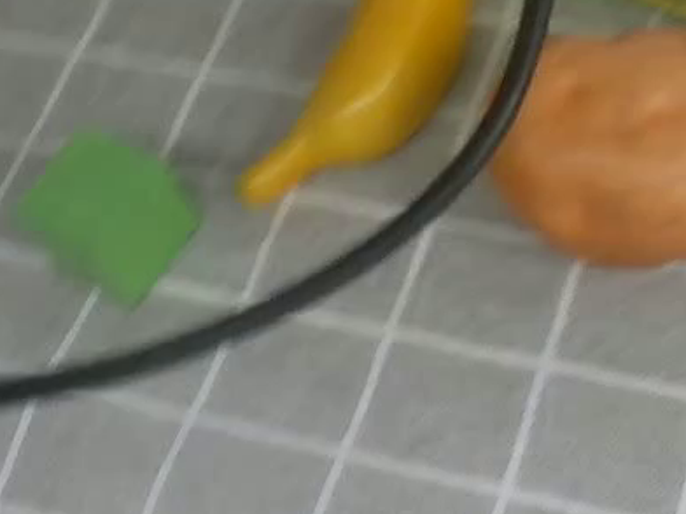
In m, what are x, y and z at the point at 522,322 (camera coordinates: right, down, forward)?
(0.053, 0.019, 0.465)

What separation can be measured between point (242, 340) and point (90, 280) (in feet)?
0.17

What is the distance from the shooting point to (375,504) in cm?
44.7

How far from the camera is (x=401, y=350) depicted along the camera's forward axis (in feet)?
1.54

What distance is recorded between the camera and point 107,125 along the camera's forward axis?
53.8cm

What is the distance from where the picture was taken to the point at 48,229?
48.0 cm

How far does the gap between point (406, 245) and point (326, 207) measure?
0.102 ft

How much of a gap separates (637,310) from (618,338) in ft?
0.04

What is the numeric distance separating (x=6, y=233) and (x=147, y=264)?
61 millimetres

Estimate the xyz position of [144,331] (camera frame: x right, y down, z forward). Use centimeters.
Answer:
(-6.1, 2.3, 49.3)

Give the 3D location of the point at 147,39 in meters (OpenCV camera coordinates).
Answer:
(-0.068, -0.076, 0.553)

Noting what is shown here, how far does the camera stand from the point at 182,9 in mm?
557

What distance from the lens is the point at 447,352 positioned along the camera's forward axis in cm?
46.6

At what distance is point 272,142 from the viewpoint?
519mm

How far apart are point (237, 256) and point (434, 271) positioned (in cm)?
6.4

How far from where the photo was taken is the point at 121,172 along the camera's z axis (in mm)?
484

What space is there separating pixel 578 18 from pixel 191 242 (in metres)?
0.14

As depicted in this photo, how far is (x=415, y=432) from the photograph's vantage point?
455mm
